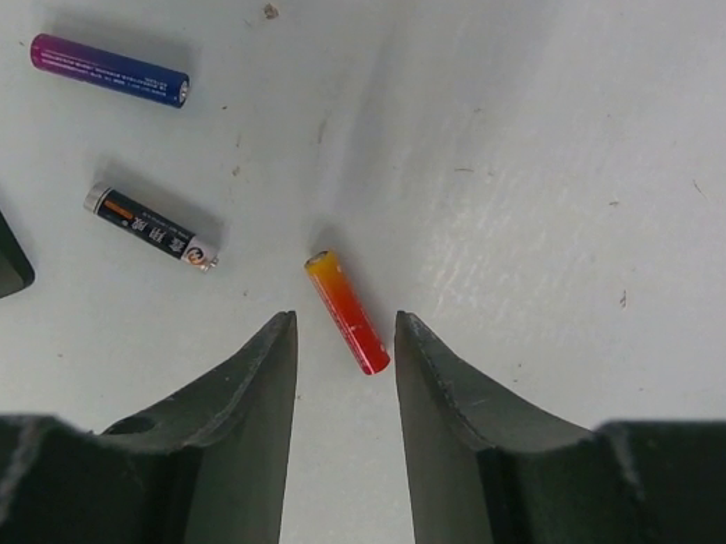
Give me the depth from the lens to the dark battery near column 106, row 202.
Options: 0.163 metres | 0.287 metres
0.163 metres
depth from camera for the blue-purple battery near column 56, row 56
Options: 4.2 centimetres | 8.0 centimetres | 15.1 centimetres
15.1 centimetres
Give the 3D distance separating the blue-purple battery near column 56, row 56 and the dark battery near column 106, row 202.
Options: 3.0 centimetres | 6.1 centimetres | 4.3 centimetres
4.3 centimetres
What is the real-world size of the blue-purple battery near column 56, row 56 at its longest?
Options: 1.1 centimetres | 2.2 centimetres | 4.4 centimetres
4.4 centimetres
